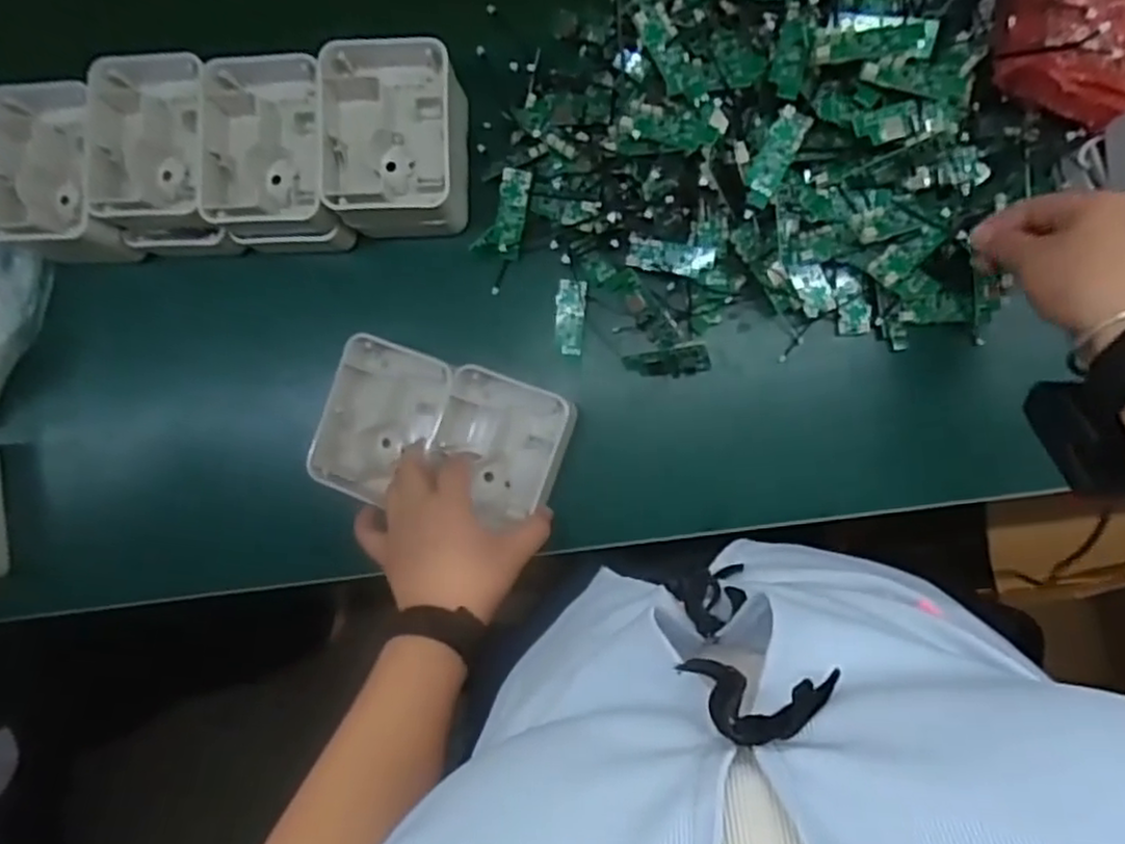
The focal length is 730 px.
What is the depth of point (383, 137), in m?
0.546
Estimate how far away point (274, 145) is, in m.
0.560
